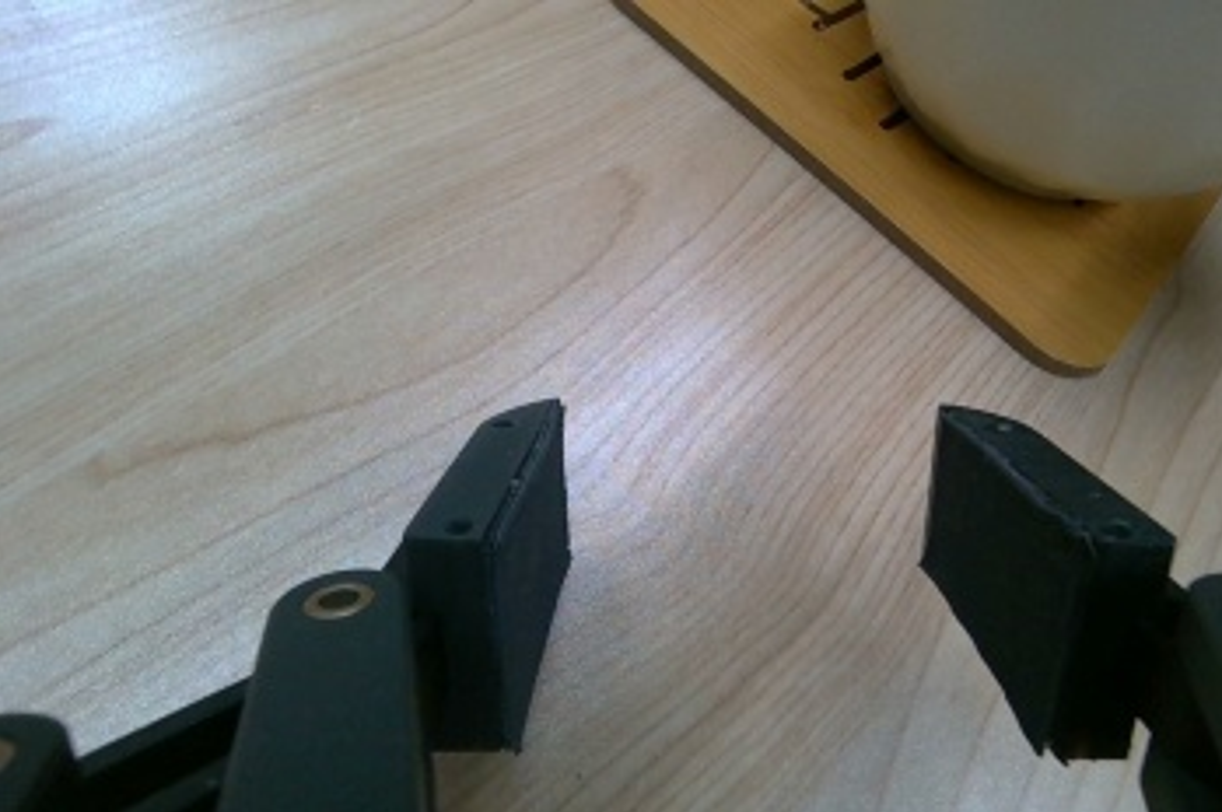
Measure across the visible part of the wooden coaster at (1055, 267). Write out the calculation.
Real size ≈ 12.2 cm
Edge pixels: (660, 41), (1153, 292)
Size in pixels = √((1153 − 660)² + (292 − 41)²) = 553 px
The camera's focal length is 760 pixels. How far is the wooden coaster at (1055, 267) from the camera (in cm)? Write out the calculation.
Distance from the camera = focal length × real size ÷ size in pixels = 760 × 12.2 ÷ 553 = 16.8 cm
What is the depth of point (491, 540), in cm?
6.6
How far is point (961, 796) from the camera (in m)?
0.106
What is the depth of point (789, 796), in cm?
10.0
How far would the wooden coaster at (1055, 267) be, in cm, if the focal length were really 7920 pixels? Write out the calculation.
Distance from the camera = focal length × real size ÷ size in pixels = 7920 × 12.2 ÷ 553 = 174.7 cm
